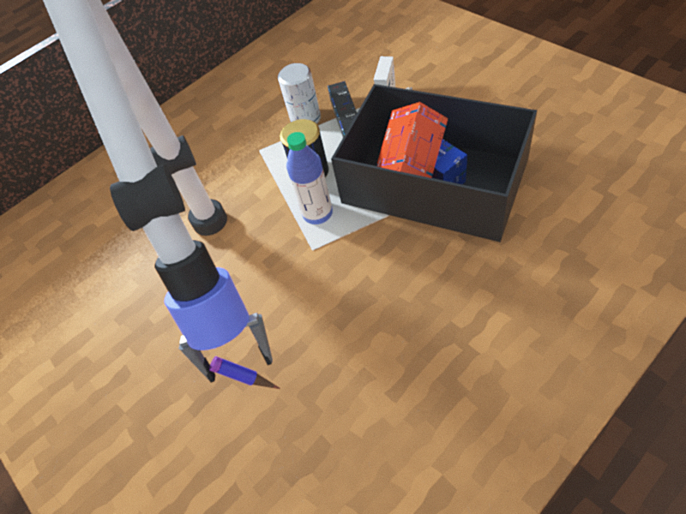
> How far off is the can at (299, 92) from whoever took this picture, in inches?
42.8 inches.
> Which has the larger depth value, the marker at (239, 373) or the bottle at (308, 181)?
The bottle.
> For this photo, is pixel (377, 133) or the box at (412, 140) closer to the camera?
The box at (412, 140).
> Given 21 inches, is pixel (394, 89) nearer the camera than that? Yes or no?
No.
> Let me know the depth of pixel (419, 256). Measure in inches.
37.3 inches.
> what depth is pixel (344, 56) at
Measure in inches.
50.8 inches.
